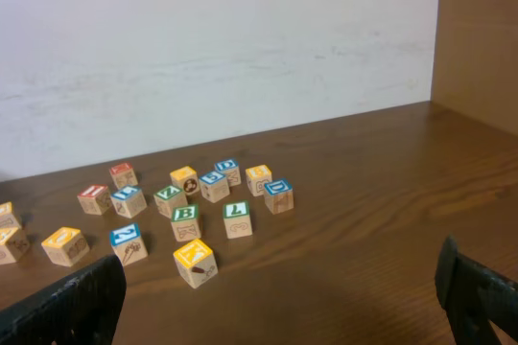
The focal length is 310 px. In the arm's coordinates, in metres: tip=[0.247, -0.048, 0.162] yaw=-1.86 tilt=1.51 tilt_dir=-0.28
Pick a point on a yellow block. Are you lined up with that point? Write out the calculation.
Yellow block: at (196, 250)
Going straight down, the gripper lands: below the picture
Error right in the picture ≈ -0.098 m
Error up in the picture ≈ 0.169 m
Picture right, in the arm's axes = (cos(yaw), sin(yaw)) = (cos(-1.86), sin(-1.86)) = (-0.285, -0.958)
Picture up, in the arm's axes = (-sin(yaw), cos(yaw)) = (0.958, -0.285)
Move = error right × picture right + error up × picture up = -0.098 × (-0.285, -0.958) + 0.169 × (0.958, -0.285) = (0.190, 0.046) m
Goal = tip + move = (0.247, -0.048) + (0.190, 0.046) = (0.437, -0.002) m
Length of the move = √(0.190² + 0.046²) = 0.195 m
Lined up (within 0.02 m)? 0.195 ≥ 0.02, so no
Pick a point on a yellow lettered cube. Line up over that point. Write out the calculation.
Yellow lettered cube: at (4, 245)
Going straight down, the gripper lands: below the picture
Error right in the picture ≈ -0.327 m
Error up in the picture ≈ 0.197 m
Picture right, in the arm's axes = (cos(yaw), sin(yaw)) = (cos(-1.86), sin(-1.86)) = (-0.285, -0.958)
Picture up, in the arm's axes = (-sin(yaw), cos(yaw)) = (0.958, -0.285)
Move = error right × picture right + error up × picture up = -0.327 × (-0.285, -0.958) + 0.197 × (0.958, -0.285) = (0.282, 0.257) m
Goal = tip + move = (0.247, -0.048) + (0.282, 0.257) = (0.529, 0.209) m
Length of the move = √(0.282² + 0.257²) = 0.382 m
Lined up to begin with (within 0.02 m)? 0.382 ≥ 0.02, so no
